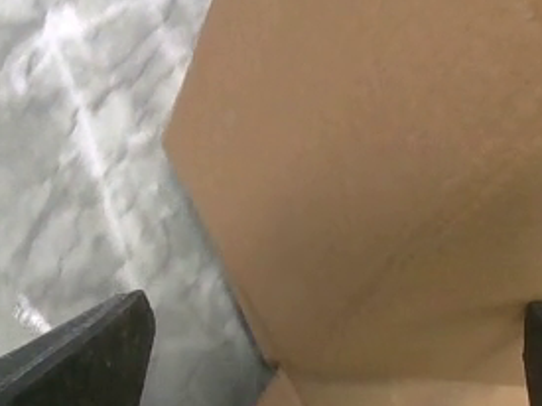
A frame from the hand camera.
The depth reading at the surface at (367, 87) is 0.122 meters.
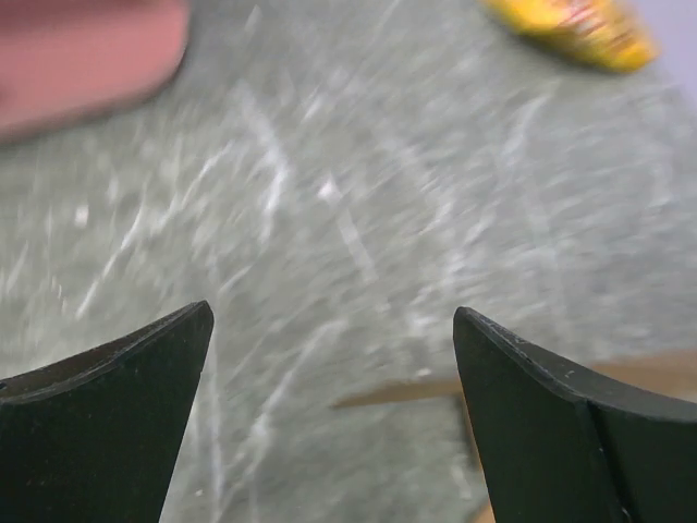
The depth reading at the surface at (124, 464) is 0.094 meters.
